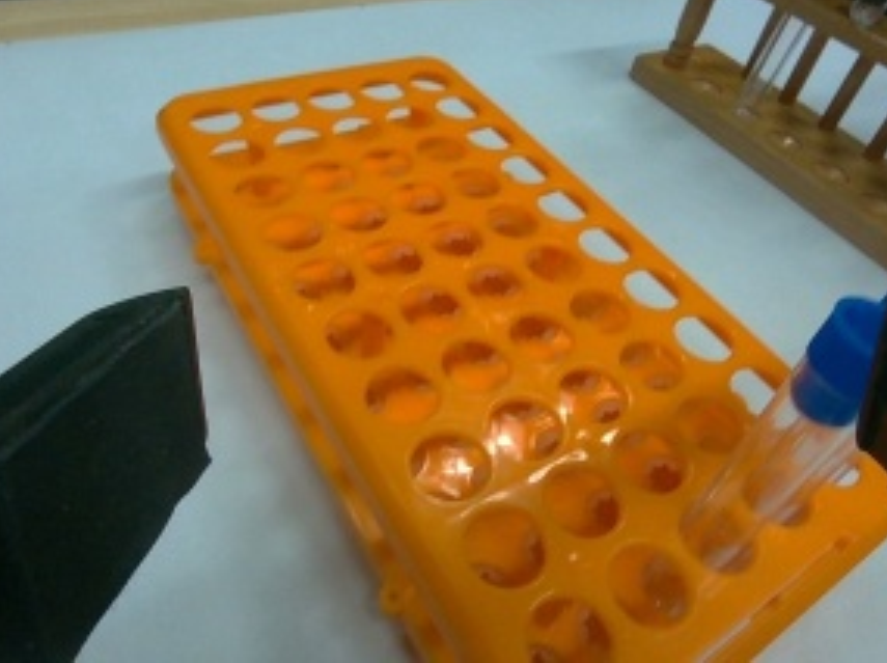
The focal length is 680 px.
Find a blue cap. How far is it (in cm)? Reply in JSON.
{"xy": [832, 381], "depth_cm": 11.5}
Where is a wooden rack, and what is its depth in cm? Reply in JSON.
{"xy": [882, 203], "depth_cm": 33.9}
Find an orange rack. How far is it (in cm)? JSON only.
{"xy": [524, 381], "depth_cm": 17.8}
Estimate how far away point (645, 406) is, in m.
0.18
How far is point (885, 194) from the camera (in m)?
0.34
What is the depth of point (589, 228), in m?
0.23
